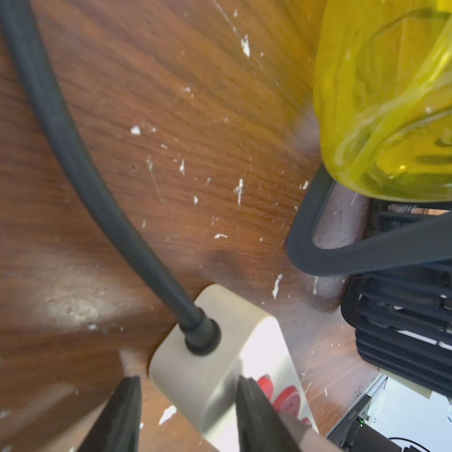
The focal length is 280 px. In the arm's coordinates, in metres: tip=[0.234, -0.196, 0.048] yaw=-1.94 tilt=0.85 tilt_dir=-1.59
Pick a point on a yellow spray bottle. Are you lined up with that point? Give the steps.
Yellow spray bottle: at (432, 86)
Spot straight below the gripper: (186, 381)
Error right in the image ≈ 0.052 m
Error up in the image ≈ 0.089 m
Image right, in the arm's axes = (cos(yaw), sin(yaw)) = (cos(-1.94), sin(-1.94)) = (-0.361, -0.933)
Image up, in the arm's axes = (-sin(yaw), cos(yaw)) = (0.933, -0.361)
Move = error right · image right + error up · image up = 0.052 · (-0.361, -0.933) + 0.089 · (0.933, -0.361) = (0.064, -0.081) m
Target = tip + move = (0.234, -0.196) + (0.064, -0.081) = (0.298, -0.277) m
Length of the move = √(0.064² + (-0.081)²) = 0.103 m
Lined up (within 0.02 m)? 0.103 ≥ 0.02, so no
